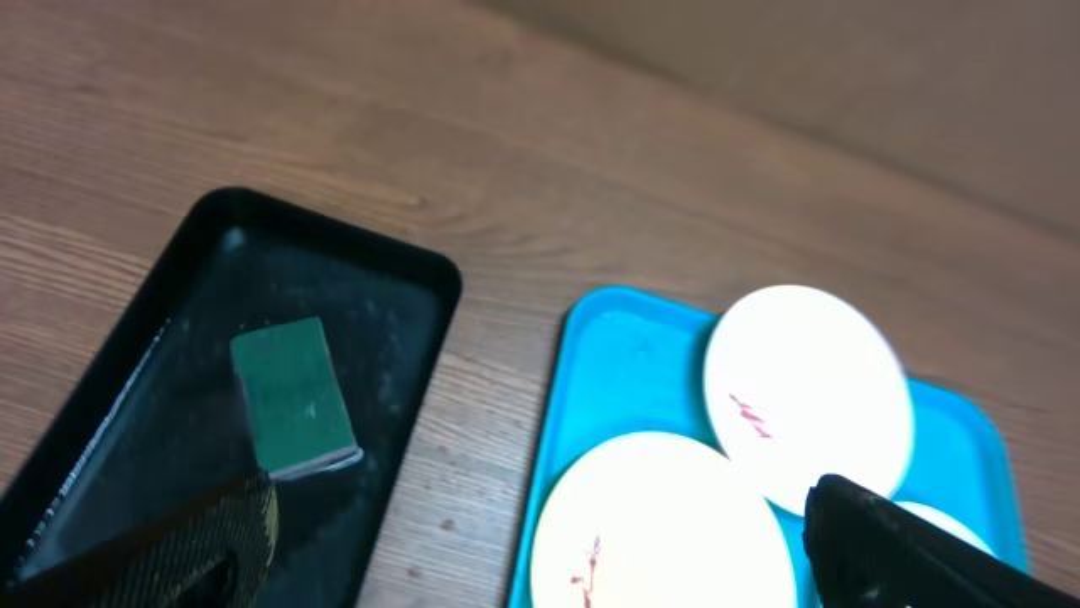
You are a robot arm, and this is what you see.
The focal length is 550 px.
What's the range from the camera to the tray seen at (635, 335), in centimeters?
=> 45 cm
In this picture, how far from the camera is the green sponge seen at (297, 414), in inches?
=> 13 in
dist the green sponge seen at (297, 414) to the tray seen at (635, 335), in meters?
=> 0.26 m
